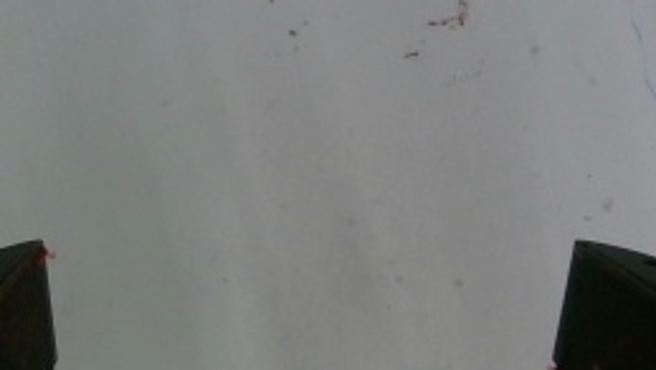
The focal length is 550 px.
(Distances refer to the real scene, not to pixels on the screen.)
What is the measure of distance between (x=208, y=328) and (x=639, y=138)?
0.653 ft

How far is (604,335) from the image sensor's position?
3.57 inches

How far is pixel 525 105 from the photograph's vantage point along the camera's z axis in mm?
246

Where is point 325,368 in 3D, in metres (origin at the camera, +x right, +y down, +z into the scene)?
(-0.001, 0.082, 0.241)

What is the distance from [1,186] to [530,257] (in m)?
0.235

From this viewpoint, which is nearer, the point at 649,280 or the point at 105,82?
the point at 649,280

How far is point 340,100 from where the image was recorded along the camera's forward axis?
0.241m

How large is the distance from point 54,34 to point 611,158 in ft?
0.799

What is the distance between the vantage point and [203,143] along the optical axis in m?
0.237

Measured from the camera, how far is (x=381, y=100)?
0.242m

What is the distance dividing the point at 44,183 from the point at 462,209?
18.3 centimetres

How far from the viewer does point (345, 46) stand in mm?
241

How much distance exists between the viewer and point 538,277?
0.247 m

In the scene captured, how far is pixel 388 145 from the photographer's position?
9.56 inches

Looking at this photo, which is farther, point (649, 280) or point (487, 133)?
point (487, 133)

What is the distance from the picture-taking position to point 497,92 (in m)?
0.246

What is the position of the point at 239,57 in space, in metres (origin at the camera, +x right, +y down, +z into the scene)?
(-0.039, -0.055, 0.238)

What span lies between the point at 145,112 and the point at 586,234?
0.642 feet

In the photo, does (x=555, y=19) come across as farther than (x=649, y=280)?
Yes

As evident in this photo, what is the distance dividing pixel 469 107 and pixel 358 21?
2.33 inches

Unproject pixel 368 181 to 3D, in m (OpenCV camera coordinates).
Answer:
(0.016, -0.001, 0.242)
